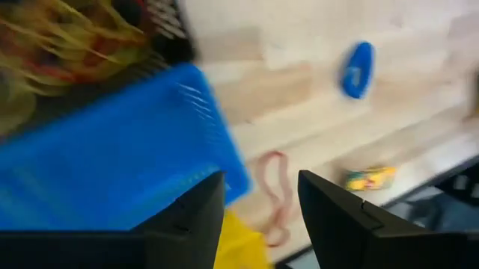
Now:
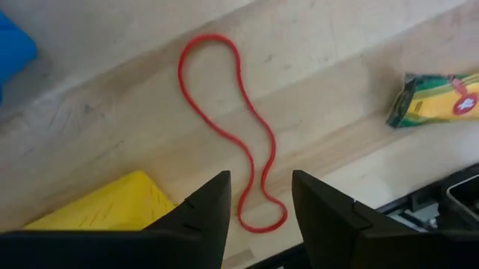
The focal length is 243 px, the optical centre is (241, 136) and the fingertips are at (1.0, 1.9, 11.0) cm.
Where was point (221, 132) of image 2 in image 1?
[269, 193]
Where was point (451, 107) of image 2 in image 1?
[363, 185]
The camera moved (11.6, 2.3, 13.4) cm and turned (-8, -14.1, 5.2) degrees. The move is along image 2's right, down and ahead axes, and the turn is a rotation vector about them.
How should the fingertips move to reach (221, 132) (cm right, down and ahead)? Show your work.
In image 1: (269, 193)
Lens distortion: small
Without the rotation = (269, 193) rotated by (8, 14.1, -5.2) degrees = (335, 155)
Parallax in x = 335 - 221 = 114 px
Pixels from centre = 335 - 241 = 94 px
Depth = (focal length · move right - pixels from centre · move ahead) / parallax = (243 · 11.6 - 94 · 13.4) / 114 = (2818.8 - 1259.6) / 114 = 1559.2 / 114 = 13.7 cm
Right of the camera = (x - centre x) · depth / focal length = (221 - 241) · 13.7 / 243 = -1.1 cm
Down from the camera = (y - centre y) · depth / focal length = (132 - 136) · 13.7 / 243 = -0.2 cm
Offset = (right, down, depth) - fingertips = (-1.1, -0.2, 13.7) - (1.0, 1.9, 11.0) = (-2.1, -2.1, 2.7) cm
Would the fingertips close on that exact spot? no
